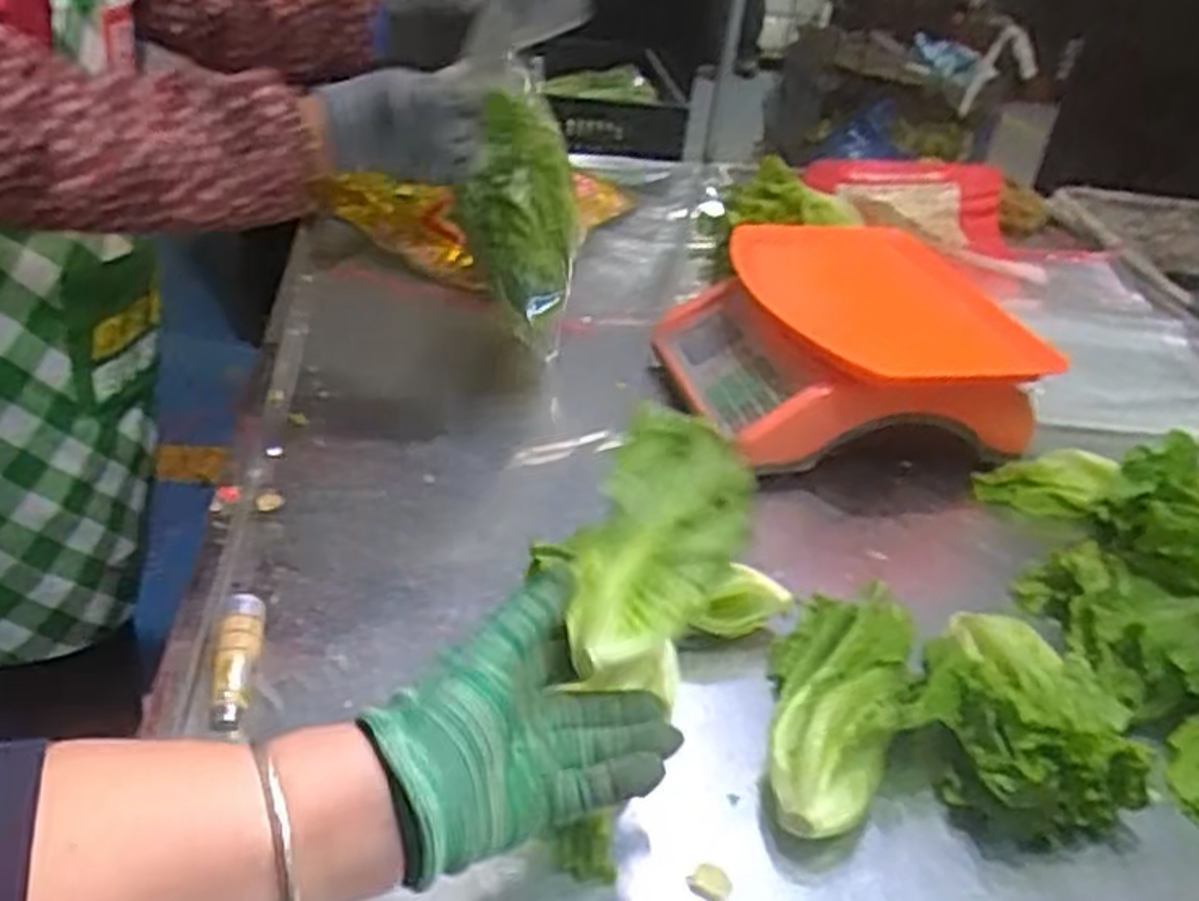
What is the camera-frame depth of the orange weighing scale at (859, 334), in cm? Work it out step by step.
Edge pixels: (653, 352), (1063, 354)
Actual size parallel to the image plane ≈ 39.1 cm
Size in the image = √((1063 − 653)² + (354 − 352)²) = 410 px
Focal length ≈ 1020 px
Distance = focal length × actual size / size in the image = 1020 × 39.1 / 410 = 97.3 cm
